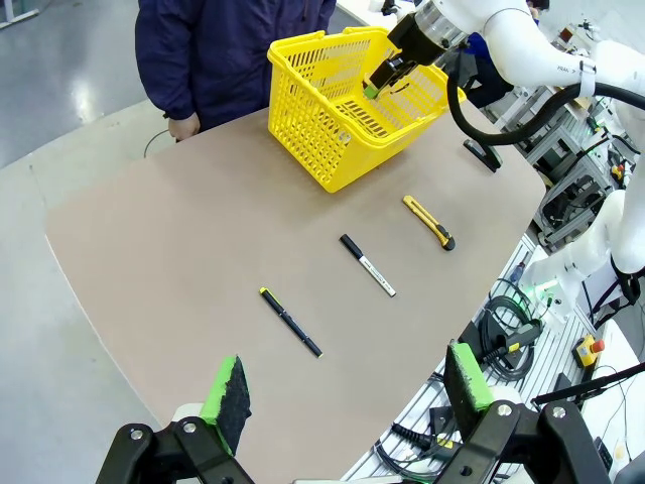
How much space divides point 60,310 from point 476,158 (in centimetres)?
152.8

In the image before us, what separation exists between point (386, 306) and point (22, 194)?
5.468 ft

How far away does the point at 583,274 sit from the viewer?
83.9 cm

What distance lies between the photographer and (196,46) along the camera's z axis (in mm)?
644

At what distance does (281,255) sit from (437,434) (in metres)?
0.48

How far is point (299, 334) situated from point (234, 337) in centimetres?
9.6

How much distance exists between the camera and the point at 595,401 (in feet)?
2.59

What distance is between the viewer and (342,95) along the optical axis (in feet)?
2.64

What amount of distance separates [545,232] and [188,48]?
8.627 ft

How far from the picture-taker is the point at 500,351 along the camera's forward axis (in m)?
0.78

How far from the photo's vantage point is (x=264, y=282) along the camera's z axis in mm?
552

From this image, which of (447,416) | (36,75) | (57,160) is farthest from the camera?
(36,75)

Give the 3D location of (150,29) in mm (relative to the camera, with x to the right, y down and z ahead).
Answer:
(-327, -413, 560)

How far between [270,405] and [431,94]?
0.68 m

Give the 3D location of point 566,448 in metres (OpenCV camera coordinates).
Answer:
(0.066, 0.054, 0.071)

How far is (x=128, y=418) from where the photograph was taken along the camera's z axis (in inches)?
42.42

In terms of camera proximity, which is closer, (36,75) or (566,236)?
(36,75)

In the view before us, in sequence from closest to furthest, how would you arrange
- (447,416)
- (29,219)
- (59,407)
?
(447,416), (59,407), (29,219)

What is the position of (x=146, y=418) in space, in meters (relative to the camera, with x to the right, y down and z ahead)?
(-0.625, 0.621, 1.102)

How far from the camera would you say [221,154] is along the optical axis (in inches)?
24.84

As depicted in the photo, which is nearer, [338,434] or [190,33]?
[338,434]

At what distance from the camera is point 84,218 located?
1.605 ft
